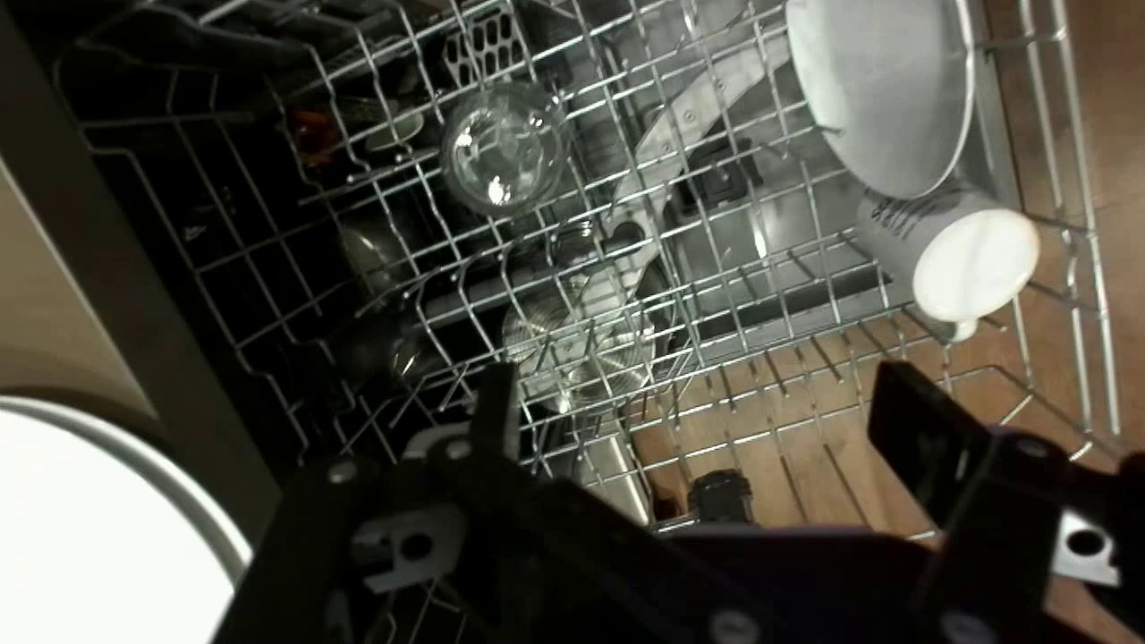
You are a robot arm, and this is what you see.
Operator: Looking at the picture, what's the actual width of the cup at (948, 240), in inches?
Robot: 3.2 inches
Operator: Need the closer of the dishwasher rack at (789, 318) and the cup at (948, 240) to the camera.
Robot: the cup
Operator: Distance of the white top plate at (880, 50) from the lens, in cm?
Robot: 38.9 centimeters
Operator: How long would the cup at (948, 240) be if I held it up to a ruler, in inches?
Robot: 4.9 inches
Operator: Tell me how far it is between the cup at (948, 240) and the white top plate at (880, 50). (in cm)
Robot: 12.8 centimeters
